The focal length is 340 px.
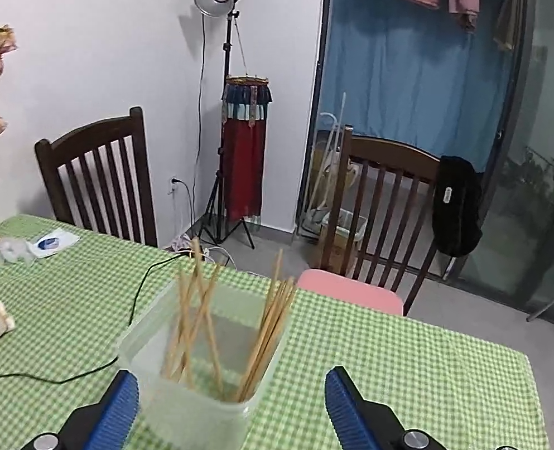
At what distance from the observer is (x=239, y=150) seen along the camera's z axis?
1.693 meters

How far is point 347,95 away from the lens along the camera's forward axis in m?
2.879

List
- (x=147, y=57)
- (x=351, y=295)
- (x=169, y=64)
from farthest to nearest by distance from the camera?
(x=169, y=64)
(x=147, y=57)
(x=351, y=295)

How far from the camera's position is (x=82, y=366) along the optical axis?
423mm

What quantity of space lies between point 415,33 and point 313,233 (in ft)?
6.409

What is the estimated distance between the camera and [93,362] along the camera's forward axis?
43.5cm

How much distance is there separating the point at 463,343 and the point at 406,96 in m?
2.652

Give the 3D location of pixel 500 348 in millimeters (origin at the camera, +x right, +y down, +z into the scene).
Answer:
(475, 227, 571)

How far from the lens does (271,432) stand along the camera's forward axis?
0.387 m

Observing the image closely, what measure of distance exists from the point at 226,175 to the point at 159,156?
0.389 metres

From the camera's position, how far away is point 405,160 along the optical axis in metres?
0.986

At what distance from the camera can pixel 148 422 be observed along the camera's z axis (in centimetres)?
35.4

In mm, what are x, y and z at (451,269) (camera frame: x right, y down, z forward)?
(1183, 251, 2092)

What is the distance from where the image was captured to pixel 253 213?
194.2cm

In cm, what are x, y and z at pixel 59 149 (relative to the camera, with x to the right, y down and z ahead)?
(-54.1, -21.6, 73.9)

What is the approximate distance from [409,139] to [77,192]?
108.83 inches

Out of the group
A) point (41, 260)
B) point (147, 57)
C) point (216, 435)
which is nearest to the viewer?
point (216, 435)

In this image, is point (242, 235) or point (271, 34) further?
point (242, 235)

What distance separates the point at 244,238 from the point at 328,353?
170.9 cm

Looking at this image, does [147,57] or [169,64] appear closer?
[147,57]

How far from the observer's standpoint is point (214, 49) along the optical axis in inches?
61.69

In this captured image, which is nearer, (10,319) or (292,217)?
(10,319)

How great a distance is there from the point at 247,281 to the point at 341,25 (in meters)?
2.750
